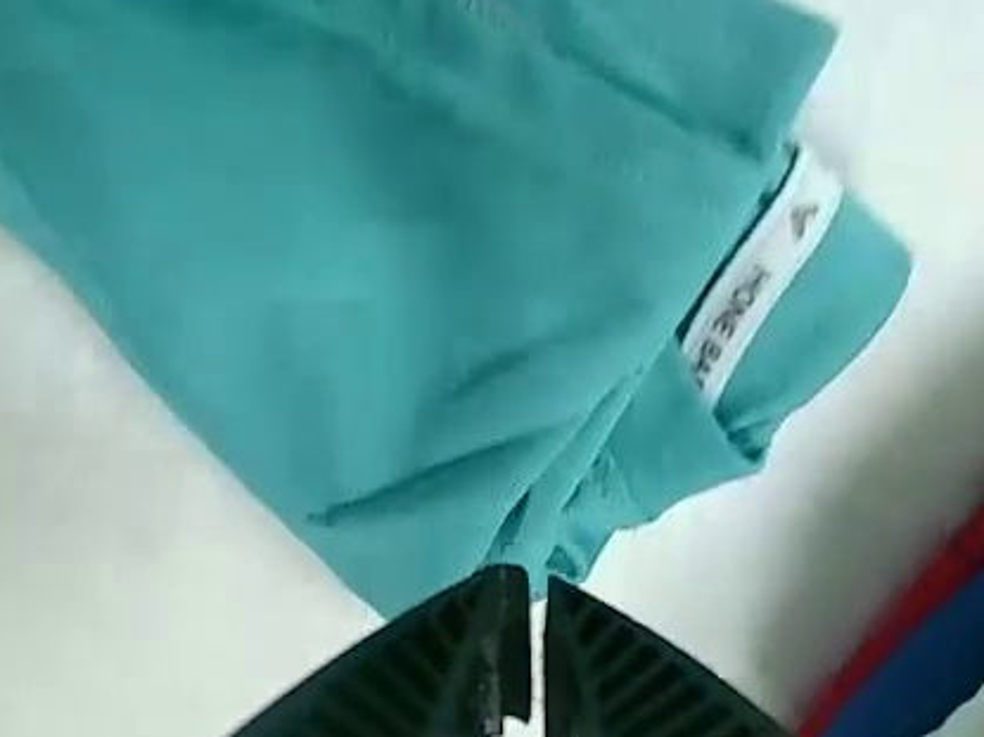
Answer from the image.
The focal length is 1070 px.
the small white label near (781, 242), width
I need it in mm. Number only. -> 11
